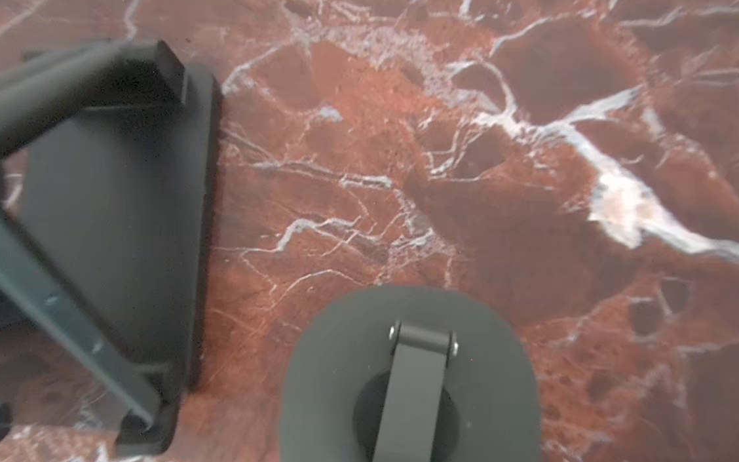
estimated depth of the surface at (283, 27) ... 18.4 cm
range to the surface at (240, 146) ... 17.0 cm
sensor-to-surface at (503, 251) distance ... 15.3 cm
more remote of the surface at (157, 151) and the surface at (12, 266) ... the surface at (157, 151)
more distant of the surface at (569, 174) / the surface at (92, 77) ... the surface at (569, 174)
